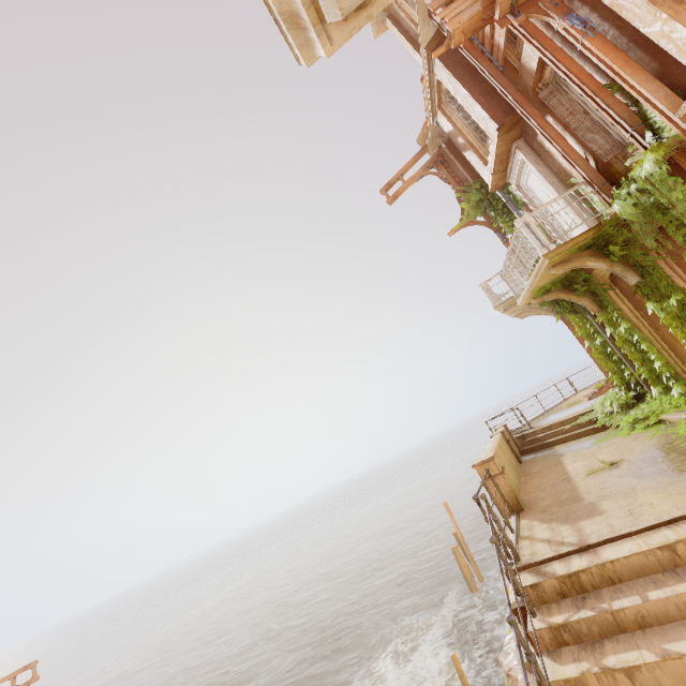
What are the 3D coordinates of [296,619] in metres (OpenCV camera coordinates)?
(-4.91, 29.04, 36.09)

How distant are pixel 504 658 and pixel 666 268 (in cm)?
1483

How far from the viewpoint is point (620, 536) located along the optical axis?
454cm

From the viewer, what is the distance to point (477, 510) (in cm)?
4238

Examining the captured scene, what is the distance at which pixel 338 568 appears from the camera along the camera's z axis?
48.0m

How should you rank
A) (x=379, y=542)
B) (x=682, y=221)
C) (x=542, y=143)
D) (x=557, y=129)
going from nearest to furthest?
(x=682, y=221) < (x=557, y=129) < (x=542, y=143) < (x=379, y=542)

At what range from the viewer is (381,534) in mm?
56094

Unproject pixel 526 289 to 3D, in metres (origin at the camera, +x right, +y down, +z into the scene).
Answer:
(5.30, -1.53, 9.88)

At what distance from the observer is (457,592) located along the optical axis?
24.9 meters

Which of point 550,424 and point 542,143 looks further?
point 550,424

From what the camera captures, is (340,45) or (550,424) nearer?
(340,45)

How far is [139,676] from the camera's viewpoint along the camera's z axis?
43594 millimetres

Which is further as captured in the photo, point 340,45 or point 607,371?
point 607,371

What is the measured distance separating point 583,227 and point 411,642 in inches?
941

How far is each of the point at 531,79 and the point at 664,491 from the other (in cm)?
909

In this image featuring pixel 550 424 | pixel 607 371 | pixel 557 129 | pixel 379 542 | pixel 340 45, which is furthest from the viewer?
pixel 379 542

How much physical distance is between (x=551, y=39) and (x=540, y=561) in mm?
9597

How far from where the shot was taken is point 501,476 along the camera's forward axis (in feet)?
24.3

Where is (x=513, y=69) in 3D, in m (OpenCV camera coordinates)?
(4.35, -6.96, 8.72)

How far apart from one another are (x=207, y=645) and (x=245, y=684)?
68.5ft

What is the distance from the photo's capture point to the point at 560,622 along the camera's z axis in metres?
4.00

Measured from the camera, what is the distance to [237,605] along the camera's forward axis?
5691 centimetres

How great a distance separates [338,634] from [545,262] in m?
32.5
